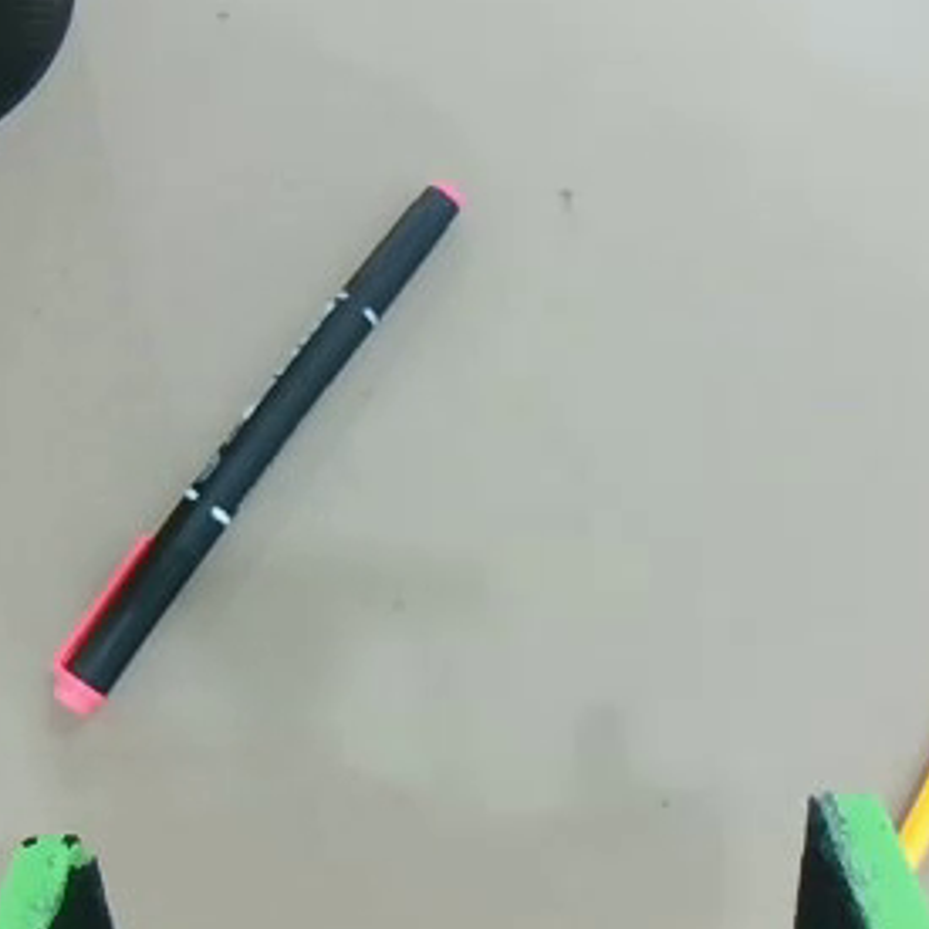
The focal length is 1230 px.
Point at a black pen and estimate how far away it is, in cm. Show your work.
Location: (167, 555)
Opposite edges: (61, 702), (437, 185)
Size in the image = sqrt((437 - 61)^2 + (702 - 185)^2) = 639 px
True size ≈ 13.0 cm
Distance from the camera = focal length * true size / size in the image = 1230 * 13.0 / 639 = 25.0 cm
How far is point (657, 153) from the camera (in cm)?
26.5
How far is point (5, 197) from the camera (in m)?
0.24
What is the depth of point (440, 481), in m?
0.25
